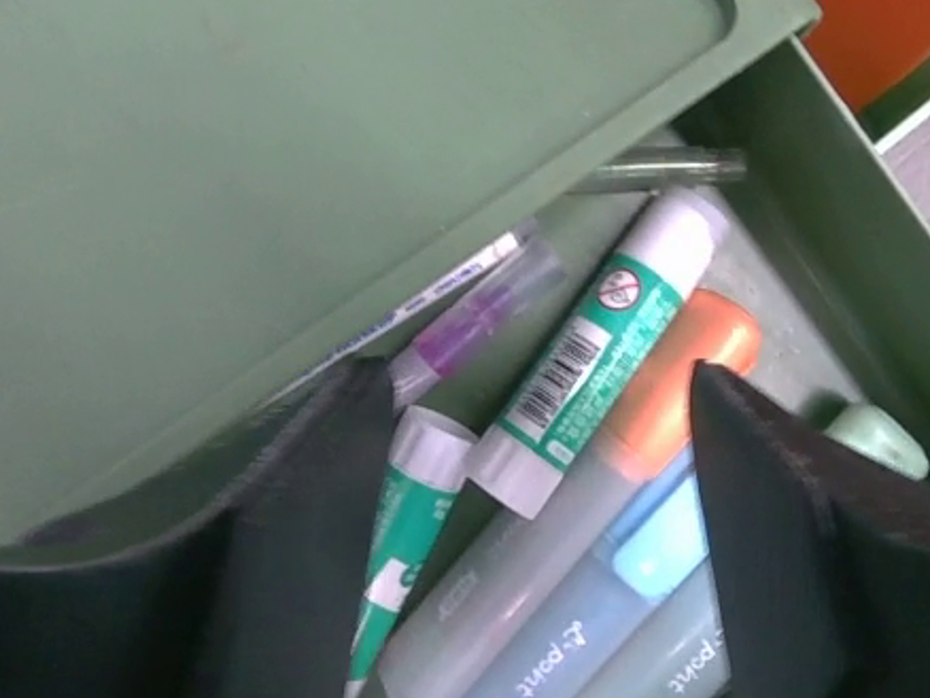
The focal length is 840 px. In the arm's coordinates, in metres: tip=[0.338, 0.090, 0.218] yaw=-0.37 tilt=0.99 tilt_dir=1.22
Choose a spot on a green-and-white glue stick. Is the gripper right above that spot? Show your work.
Green-and-white glue stick: pixel (429, 448)
Going straight down, the gripper lands at: (543, 378)
Offset right in the picture ≈ -0.026 m
Offset up in the picture ≈ -0.016 m
Picture right, in the arm's axes = (cos(yaw), sin(yaw)) = (cos(-0.37), sin(-0.37)) = (0.932, -0.362)
Picture up, in the arm's axes = (-sin(yaw), cos(yaw)) = (0.362, 0.932)
Move = offset right · picture right + offset up · picture up = -0.026 · (0.932, -0.362) + (-0.016) · (0.362, 0.932) = (-0.030, -0.006) m
Goal = tip + move = (0.338, 0.090) + (-0.030, -0.006) = (0.308, 0.084) m
Distance to move = √((-0.030)² + (-0.006)²) = 0.031 m
Lined up (within 0.02 m)? 0.031 ≥ 0.02, so no
